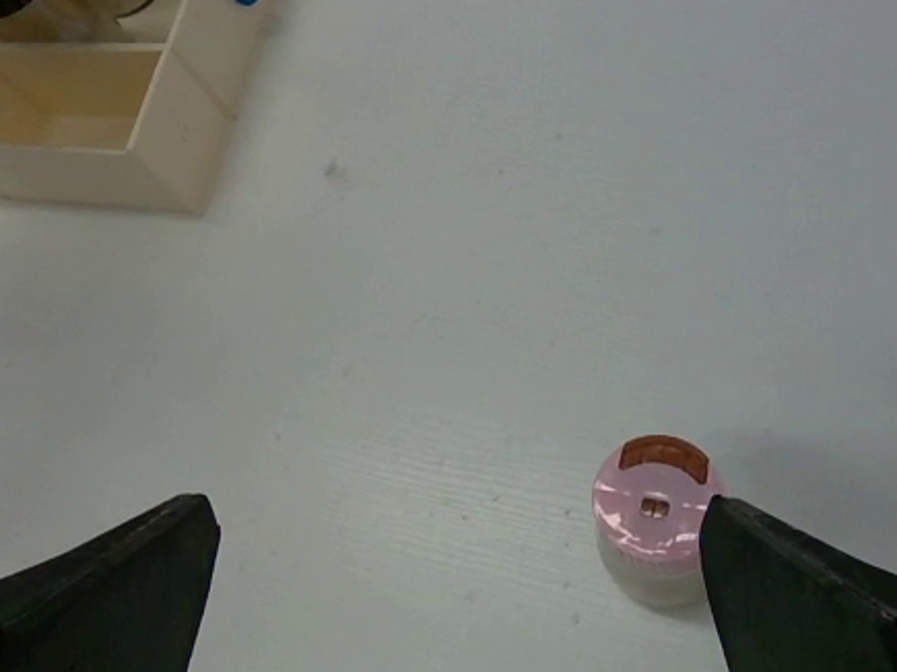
required lateral move for the pink-capped jar at 656,516: Right
